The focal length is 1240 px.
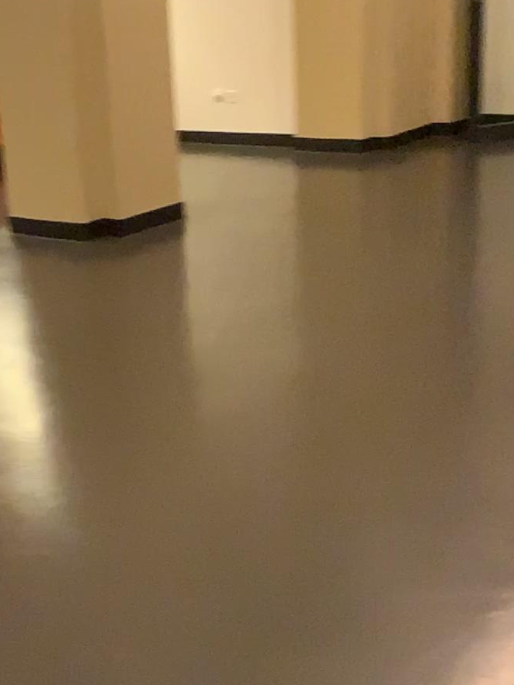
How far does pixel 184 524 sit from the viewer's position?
3.15m

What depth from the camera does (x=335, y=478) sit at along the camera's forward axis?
3387mm

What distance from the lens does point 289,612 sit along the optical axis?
2.71 meters

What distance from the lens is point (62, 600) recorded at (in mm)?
2793

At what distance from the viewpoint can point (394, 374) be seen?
13.7ft

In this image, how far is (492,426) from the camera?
144 inches

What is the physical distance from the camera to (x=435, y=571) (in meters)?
2.85
